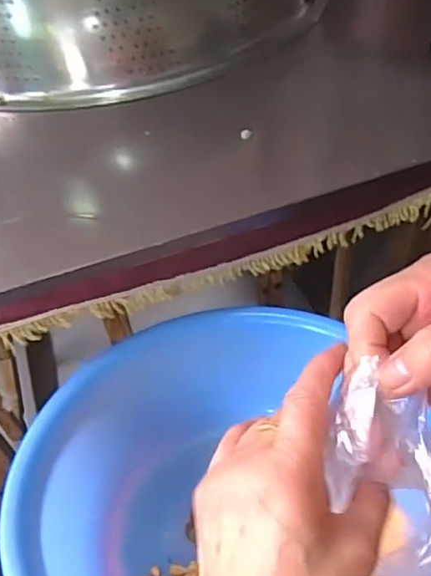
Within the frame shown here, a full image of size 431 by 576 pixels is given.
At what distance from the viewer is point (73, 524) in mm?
447

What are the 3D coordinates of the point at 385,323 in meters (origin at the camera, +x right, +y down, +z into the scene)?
(0.072, 0.016, 0.244)

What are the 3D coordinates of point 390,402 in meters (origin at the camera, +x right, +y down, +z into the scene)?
(0.073, 0.048, 0.233)

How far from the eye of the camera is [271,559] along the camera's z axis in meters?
0.215

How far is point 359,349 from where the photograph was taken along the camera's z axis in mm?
243

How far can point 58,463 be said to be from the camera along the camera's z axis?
0.456 metres

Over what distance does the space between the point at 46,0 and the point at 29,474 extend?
21.21 inches

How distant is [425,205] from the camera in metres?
0.621

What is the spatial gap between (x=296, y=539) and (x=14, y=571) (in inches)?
9.62

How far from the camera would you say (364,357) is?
23.9 centimetres

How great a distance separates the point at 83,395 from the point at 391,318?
1.056 ft

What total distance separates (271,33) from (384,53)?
0.410 m

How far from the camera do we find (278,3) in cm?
70.2

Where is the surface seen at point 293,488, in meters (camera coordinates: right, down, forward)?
(0.031, 0.080, 0.220)

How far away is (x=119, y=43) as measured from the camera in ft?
1.955

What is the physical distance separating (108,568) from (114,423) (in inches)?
4.95

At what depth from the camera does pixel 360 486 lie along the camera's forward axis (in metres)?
0.246
